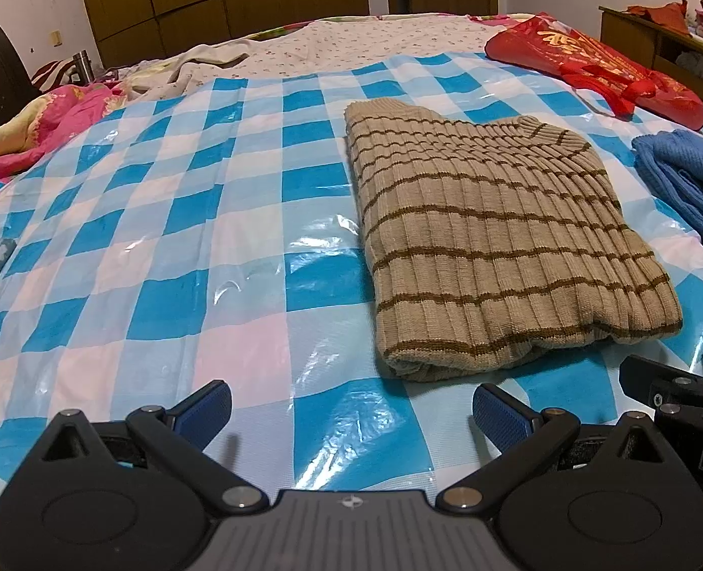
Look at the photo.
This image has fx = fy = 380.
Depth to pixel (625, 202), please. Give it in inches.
10.2 inches.
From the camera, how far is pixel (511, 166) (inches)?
9.1 inches.
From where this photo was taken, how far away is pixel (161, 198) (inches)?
13.1 inches.
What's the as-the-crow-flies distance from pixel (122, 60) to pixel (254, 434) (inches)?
99.3 inches.
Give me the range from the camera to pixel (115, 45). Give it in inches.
63.2 inches.
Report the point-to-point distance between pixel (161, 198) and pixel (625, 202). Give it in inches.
17.1 inches.
